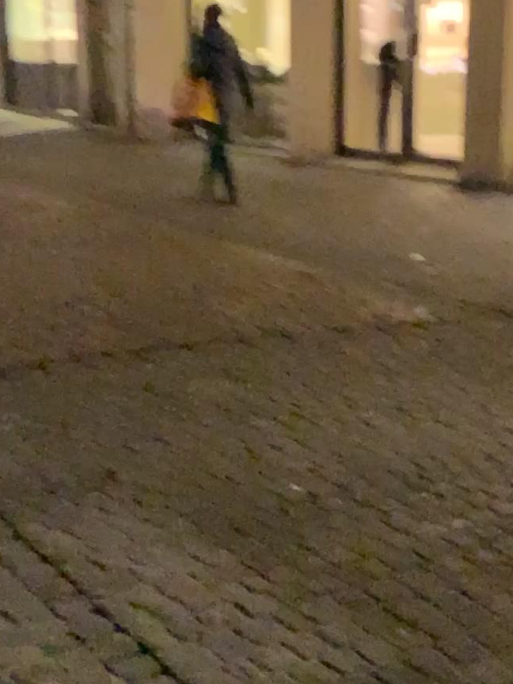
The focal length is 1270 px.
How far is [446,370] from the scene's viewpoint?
16.0ft

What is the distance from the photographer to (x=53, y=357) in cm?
497

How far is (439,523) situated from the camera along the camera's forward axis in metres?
3.34

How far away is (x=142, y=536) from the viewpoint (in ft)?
10.8

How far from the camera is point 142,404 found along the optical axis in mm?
4411

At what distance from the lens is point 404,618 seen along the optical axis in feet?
9.23
